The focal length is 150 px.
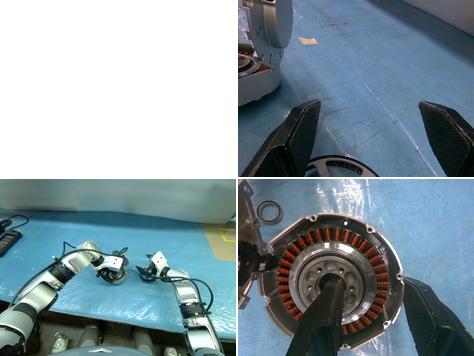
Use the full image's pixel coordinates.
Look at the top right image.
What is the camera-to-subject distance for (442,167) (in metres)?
0.076

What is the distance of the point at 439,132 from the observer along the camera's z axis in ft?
0.260

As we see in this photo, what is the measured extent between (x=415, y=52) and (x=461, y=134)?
0.847ft

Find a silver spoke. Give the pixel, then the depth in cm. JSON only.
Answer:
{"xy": [325, 167], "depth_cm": 10.4}

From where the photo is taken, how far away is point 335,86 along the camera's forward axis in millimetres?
187

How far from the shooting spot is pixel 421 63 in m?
0.267

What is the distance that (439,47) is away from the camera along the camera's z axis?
1.097 feet

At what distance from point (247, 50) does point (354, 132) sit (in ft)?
0.471

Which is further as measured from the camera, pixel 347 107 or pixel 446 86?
pixel 446 86

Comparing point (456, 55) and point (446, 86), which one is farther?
point (456, 55)

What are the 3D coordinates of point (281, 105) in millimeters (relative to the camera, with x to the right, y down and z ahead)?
(-77, 17, 153)

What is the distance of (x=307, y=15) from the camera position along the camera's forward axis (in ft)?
1.025

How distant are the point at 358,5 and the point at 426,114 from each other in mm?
418

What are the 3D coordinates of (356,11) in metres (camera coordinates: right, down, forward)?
(0.007, -0.205, 0.384)

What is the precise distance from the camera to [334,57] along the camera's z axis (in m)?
0.229

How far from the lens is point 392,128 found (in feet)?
0.526

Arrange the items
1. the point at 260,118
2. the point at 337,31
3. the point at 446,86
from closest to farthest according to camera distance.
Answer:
the point at 260,118 < the point at 446,86 < the point at 337,31

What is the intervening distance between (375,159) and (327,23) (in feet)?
0.901
